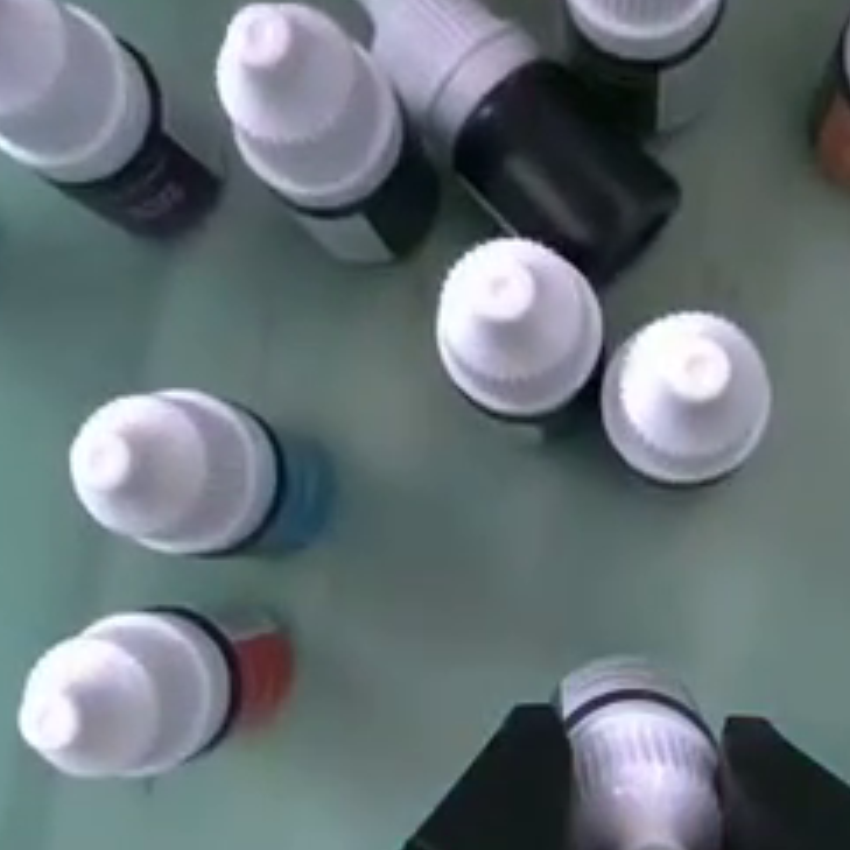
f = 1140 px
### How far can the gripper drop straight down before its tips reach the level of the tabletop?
1.7 in

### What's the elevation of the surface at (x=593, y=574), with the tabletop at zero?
0.0 in

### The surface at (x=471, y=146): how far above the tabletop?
0.6 in

